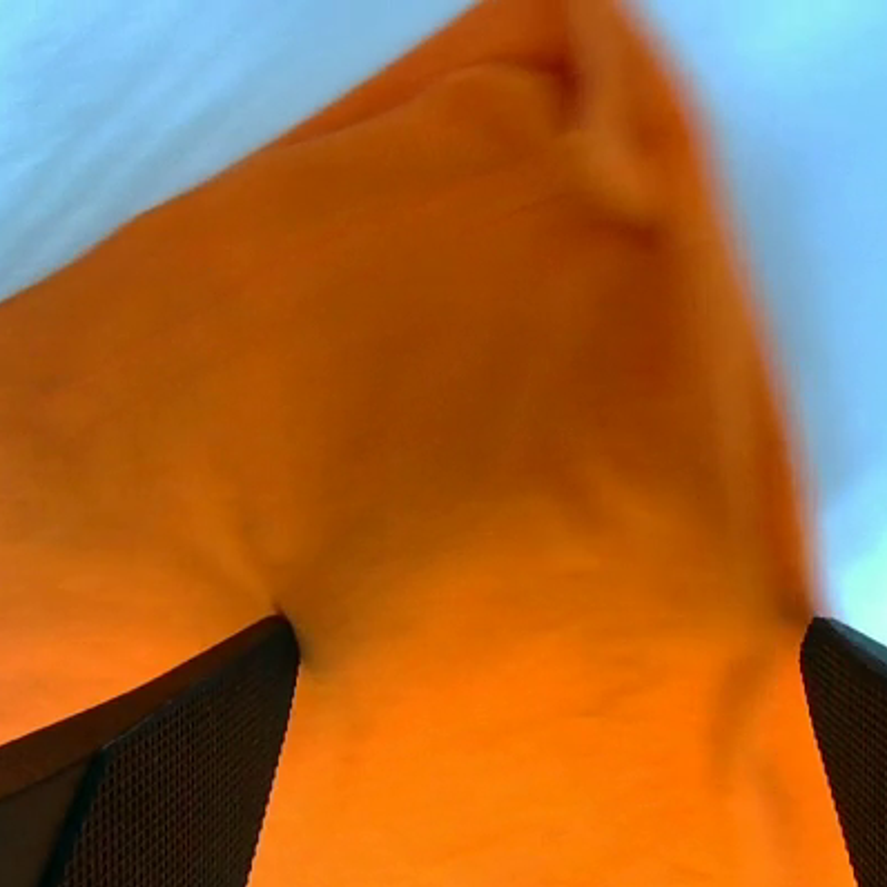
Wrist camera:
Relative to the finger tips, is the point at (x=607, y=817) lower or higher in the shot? Lower.
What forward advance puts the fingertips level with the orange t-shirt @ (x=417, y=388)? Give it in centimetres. Around 2.0 cm.
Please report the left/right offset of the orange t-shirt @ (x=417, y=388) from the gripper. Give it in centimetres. Left by 1.9 cm.
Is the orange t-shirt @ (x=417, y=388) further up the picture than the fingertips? Yes.
